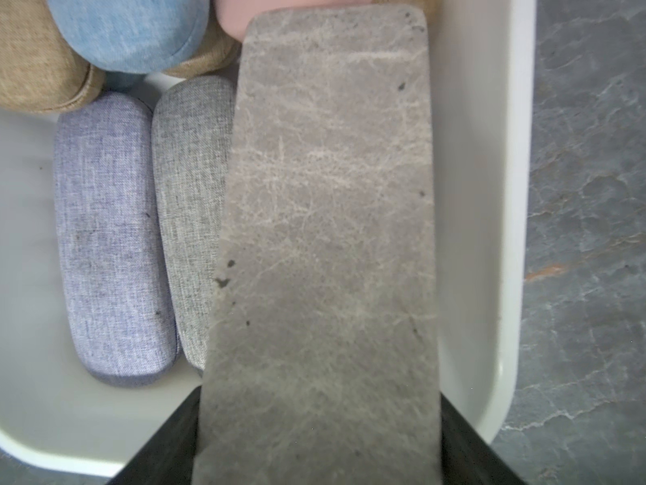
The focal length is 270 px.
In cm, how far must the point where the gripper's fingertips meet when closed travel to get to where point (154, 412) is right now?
10.8

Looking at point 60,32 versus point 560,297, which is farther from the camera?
point 560,297

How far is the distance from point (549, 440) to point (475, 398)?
123mm

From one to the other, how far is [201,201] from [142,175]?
3.9 centimetres

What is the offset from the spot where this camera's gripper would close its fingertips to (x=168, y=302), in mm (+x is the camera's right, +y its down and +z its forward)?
(-84, -19, 55)

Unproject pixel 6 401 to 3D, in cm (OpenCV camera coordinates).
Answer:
(-15.7, 7.4, 12.8)

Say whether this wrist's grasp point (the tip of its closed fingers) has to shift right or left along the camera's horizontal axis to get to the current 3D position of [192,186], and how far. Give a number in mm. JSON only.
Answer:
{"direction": "left", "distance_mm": 62}

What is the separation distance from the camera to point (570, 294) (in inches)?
6.53

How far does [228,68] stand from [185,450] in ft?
0.537

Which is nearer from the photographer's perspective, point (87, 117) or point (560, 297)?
point (87, 117)

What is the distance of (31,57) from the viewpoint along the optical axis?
0.359 feet

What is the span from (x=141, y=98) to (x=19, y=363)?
0.150m

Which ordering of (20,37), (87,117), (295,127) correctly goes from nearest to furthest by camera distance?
(295,127) → (20,37) → (87,117)

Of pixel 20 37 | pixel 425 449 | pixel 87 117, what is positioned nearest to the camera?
pixel 425 449

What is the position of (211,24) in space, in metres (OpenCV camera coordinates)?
(-0.052, -0.095, 0.124)

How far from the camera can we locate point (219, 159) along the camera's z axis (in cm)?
13.0

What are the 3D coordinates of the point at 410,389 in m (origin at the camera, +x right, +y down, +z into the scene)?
(0.021, 0.033, 0.067)

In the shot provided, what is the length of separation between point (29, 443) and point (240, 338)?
0.142 meters

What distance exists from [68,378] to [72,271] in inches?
2.43

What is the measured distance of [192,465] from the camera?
0.061m

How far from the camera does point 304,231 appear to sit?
79mm

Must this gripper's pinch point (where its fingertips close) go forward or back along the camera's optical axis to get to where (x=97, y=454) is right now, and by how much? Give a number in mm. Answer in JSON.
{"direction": "forward", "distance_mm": 27}

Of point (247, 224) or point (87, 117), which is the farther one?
point (87, 117)

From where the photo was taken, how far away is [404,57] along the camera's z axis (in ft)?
0.287

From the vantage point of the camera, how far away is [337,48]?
0.293ft

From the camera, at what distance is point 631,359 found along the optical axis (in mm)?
167

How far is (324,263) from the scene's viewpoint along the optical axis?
3.03 inches
